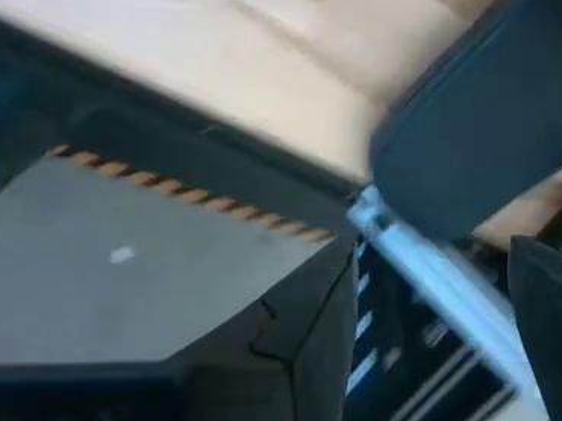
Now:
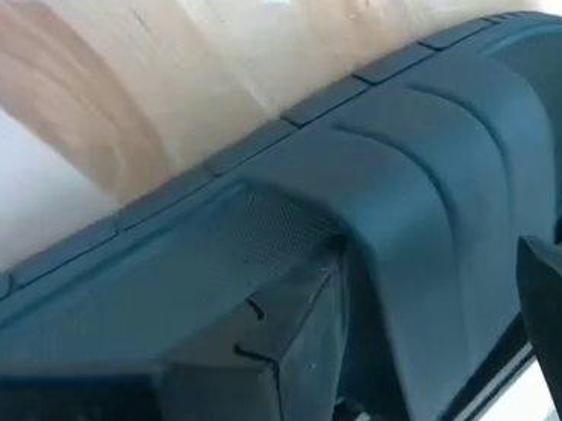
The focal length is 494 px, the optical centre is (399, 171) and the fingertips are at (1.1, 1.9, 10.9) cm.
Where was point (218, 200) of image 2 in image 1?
[523, 3]
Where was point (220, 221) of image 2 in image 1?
[530, 16]
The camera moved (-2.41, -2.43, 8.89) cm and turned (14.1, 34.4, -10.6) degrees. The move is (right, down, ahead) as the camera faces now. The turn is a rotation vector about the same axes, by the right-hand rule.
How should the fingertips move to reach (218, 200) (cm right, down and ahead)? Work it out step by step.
Same point in image 1: (523, 3)
Lens distortion: small
Without the rotation = (523, 3) rotated by (-14.1, -34.4, 10.6) degrees = (235, 128)
Parallax in y = 128 − 200 = -72 px
Pixels from centre = 128 − 171 = -43 px
Depth = (focal length × move down − pixels from centre × move ahead) / parallax = (494 × (-2.43) − (-43) × 8.89) / (-72) = (-1200.42 − (-382.27)) / (-72) = -818.15 / (-72) = 11.4 cm
Right of the camera = (x − centre x) × depth / focal length = (218 − 399) × 11.4 / 494 = -4.2 cm
Down from the camera = (y − centre y) × depth / focal length = (200 − 171) × 11.4 / 494 = 0.7 cm
Offset = (right, down, depth) − fingertips = (-4.2, 0.7, 11.4) − (1.1, 1.9, 10.9) = (-5.3, -1.2, 0.5) cm
Between the fingers? no
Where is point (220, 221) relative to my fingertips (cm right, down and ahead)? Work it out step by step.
Same point in image 1: (530, 16)
Lens distortion: small
Without the rotation = (530, 16) rotated by (-14.1, -34.4, 10.6) degrees = (240, 142)
Parallax in y = 142 − 221 = -79 px
Pixels from centre = 142 − 171 = -29 px
Depth = (focal length × move down − pixels from centre × move ahead) / parallax = (494 × (-2.43) − (-29) × 8.89) / (-79) = (-1200.42 − (-257.81)) / (-79) = -942.61 / (-79) = 11.9 cm
Right of the camera = (x − centre x) × depth / focal length = (220 − 399) × 11.9 / 494 = -4.3 cm
Down from the camera = (y − centre y) × depth / focal length = (221 − 171) × 11.9 / 494 = 1.2 cm
Offset = (right, down, depth) − fingertips = (-4.3, 1.2, 11.9) − (1.1, 1.9, 10.9) = (-5.4, -0.7, 1.0) cm
Between the fingers? no
